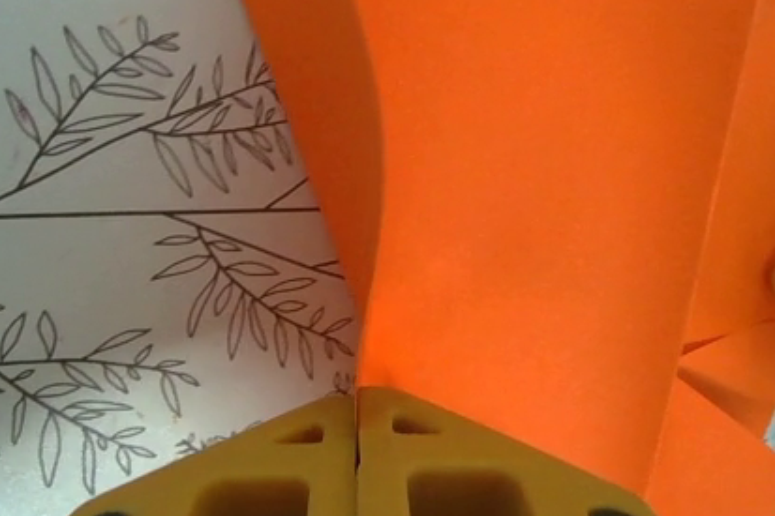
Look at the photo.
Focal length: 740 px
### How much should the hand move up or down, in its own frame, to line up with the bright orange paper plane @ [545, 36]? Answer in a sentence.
Move the gripper 3.6 centimetres up.

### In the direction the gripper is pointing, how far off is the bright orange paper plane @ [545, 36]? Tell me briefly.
5.4 centimetres.

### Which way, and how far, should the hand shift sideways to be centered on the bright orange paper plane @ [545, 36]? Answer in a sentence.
I'd say 3.2 centimetres to the right.

